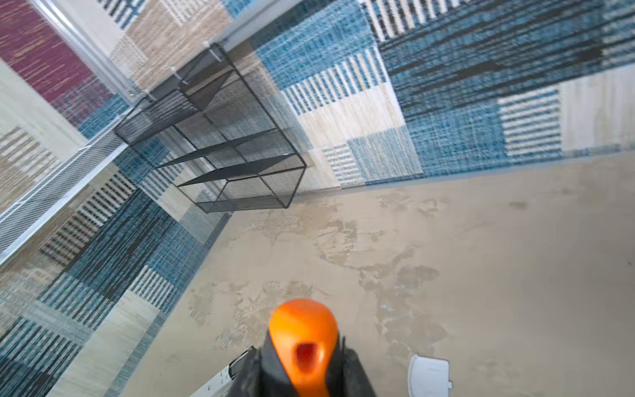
Depth to point (x=422, y=322), please. (Unit: cm) 40.2 centimeters.
Depth to point (x=520, y=301), please. (Unit: cm) 36.3 centimeters.
Depth to point (x=504, y=289), please. (Unit: cm) 38.1 centimeters.
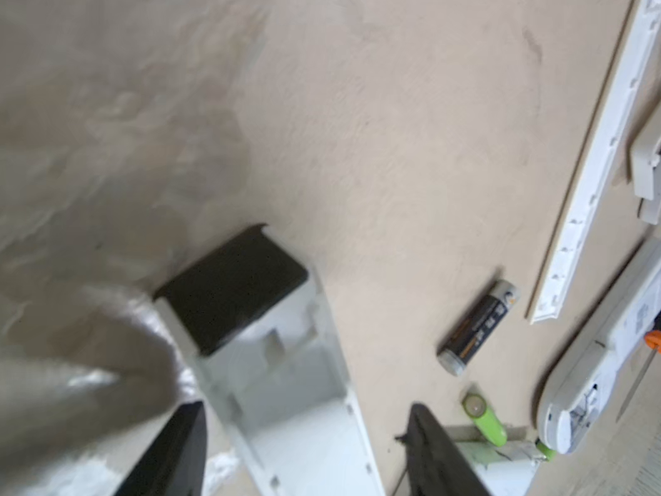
Depth to point (x=324, y=258), please. (Unit: cm) 11.7 centimeters.
Depth to point (x=346, y=258), please. (Unit: cm) 12.3 centimeters.
Depth to point (x=408, y=248), please. (Unit: cm) 14.0 centimeters.
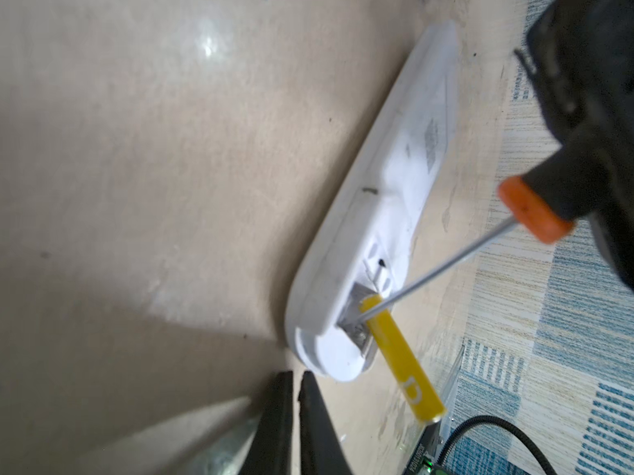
Depth to point (x=258, y=467), please. (Unit: cm) 6.1 centimeters.
Depth to point (x=597, y=427), please. (Unit: cm) 49.1 centimeters.
Depth to point (x=550, y=168), please. (Unit: cm) 7.1 centimeters.
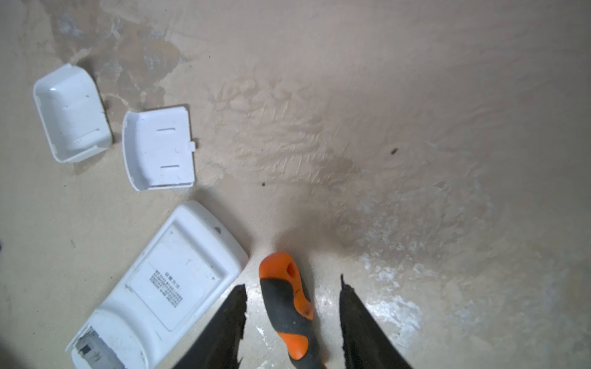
Depth to point (x=205, y=122), please. (Unit: cm) 13.6 centimeters.
Depth to point (x=124, y=263), please. (Unit: cm) 15.4 centimeters.
Depth to point (x=334, y=285), please. (Unit: cm) 13.0 centimeters.
